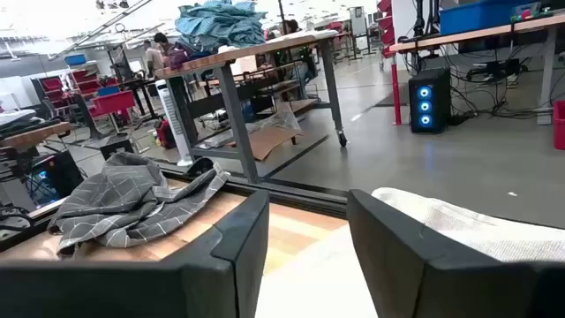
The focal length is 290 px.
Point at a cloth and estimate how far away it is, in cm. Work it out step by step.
Position in the image: (214, 25)
Opposite edges: (176, 26), (260, 26)
Apparent span = 260 - 176 = 84 px
True span ≈ 52.4 cm
Distance = focal length * true span / apparent span = 290 * 52.4 / 84 = 180.9 cm
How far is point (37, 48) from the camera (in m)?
4.071
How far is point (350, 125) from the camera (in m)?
3.165
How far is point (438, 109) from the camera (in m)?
2.403
